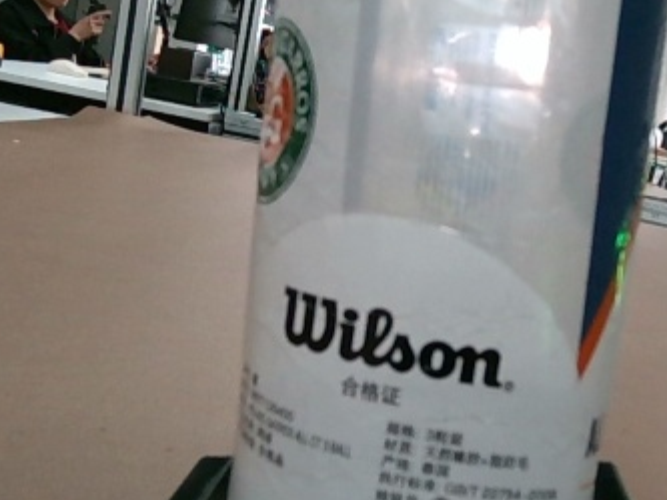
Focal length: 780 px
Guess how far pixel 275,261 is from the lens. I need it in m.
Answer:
approx. 0.132 m
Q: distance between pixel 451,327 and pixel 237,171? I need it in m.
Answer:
approx. 0.810 m
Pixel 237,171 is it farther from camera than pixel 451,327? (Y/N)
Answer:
Y
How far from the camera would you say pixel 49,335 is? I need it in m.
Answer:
approx. 0.347 m
